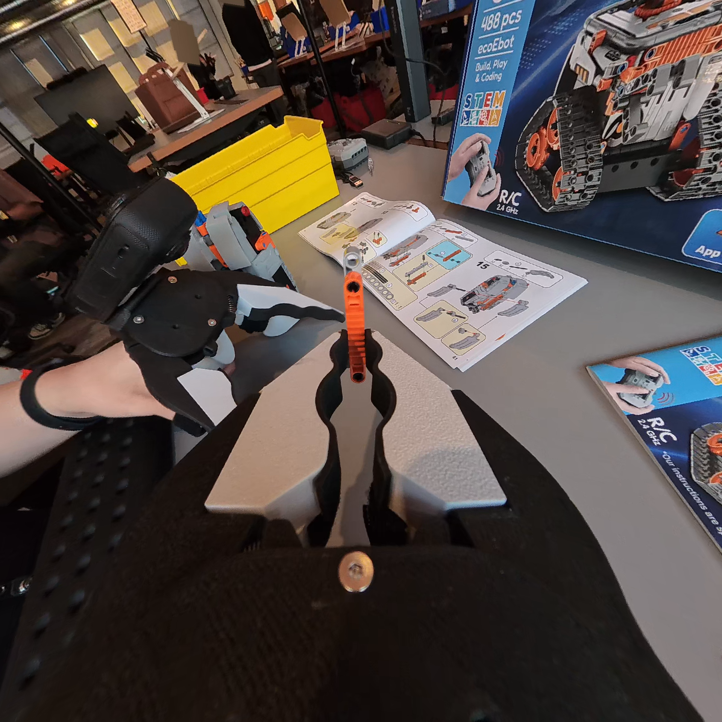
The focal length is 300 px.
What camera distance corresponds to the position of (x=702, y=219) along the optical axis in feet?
0.584

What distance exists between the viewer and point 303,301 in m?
0.271

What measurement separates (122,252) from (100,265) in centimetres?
2.1

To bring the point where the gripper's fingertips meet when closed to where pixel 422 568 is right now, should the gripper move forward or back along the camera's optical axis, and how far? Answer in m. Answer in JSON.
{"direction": "back", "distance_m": 0.103}

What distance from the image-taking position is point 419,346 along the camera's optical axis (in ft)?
0.823

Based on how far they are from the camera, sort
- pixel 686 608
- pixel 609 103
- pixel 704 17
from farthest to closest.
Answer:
pixel 609 103 → pixel 704 17 → pixel 686 608

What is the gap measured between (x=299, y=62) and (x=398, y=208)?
480.1 centimetres

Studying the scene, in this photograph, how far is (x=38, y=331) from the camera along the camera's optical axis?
8.312 feet

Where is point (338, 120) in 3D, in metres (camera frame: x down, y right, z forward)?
(-2.244, -0.212, 2.822)

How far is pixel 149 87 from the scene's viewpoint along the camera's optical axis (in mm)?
1994

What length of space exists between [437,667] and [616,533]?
15.2 cm

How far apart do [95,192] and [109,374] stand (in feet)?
17.289

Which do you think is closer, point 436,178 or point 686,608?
point 686,608

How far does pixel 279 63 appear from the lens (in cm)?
417.5

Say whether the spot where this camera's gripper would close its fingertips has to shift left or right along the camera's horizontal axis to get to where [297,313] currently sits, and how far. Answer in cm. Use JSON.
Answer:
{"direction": "left", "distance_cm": 5.5}

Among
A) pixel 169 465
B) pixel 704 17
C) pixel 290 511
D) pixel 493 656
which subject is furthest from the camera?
pixel 169 465

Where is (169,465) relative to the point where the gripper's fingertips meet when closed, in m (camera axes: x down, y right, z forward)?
(0.100, -0.158, 0.098)

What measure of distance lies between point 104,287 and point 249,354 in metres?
0.158

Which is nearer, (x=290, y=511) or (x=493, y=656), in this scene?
(x=493, y=656)

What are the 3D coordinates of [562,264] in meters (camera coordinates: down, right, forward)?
(-0.081, 0.169, 0.254)

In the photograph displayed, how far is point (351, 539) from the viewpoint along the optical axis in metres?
0.176

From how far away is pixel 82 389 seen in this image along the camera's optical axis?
242 millimetres

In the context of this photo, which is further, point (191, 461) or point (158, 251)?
point (158, 251)

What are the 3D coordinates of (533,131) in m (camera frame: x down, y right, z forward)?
(-0.184, 0.138, 0.243)

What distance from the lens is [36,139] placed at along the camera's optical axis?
4.691ft

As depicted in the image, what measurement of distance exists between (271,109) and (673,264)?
71.73 inches

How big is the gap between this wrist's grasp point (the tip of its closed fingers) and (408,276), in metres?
0.172
